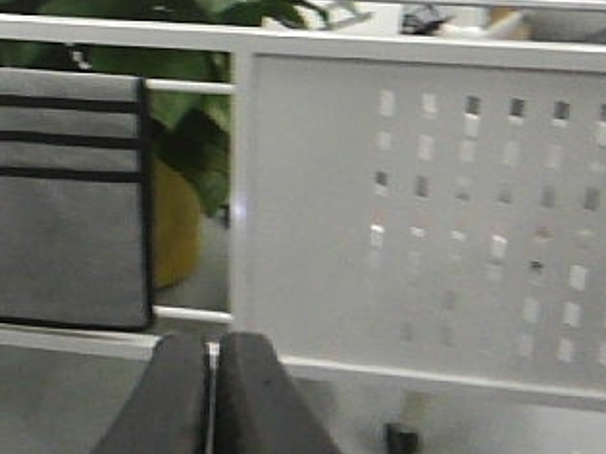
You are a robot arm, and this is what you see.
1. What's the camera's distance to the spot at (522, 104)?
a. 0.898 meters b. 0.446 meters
a.
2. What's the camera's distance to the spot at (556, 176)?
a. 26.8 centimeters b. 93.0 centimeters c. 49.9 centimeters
b.
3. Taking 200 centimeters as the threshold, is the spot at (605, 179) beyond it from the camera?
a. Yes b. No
b.
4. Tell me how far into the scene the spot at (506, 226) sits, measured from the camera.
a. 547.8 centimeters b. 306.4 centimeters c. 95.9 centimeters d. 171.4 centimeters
c.
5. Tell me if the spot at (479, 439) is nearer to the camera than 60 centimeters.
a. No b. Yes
a.
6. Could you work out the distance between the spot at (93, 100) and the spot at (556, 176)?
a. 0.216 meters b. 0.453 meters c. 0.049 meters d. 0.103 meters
b.
